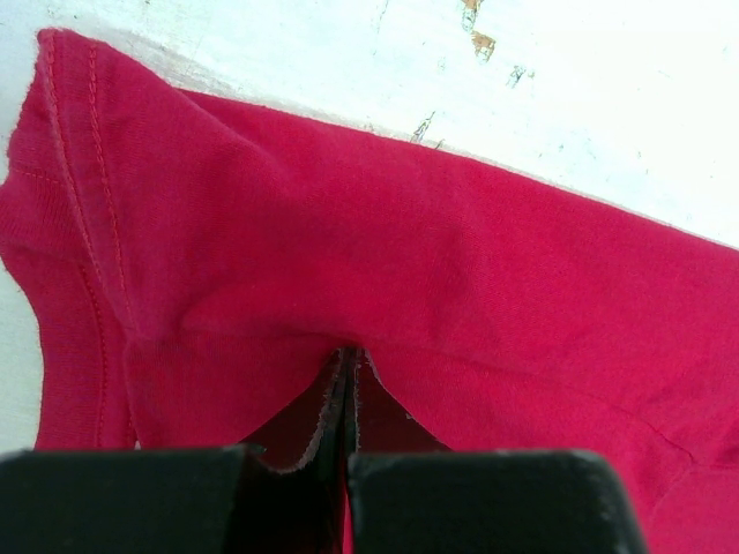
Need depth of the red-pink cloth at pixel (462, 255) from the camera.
144 mm.
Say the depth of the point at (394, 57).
136 mm.
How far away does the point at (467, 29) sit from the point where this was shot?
139 mm.
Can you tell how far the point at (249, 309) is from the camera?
135 mm.
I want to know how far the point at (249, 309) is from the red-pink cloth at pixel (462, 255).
68 mm.
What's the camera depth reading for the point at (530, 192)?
150 mm.
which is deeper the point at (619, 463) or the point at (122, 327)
The point at (619, 463).
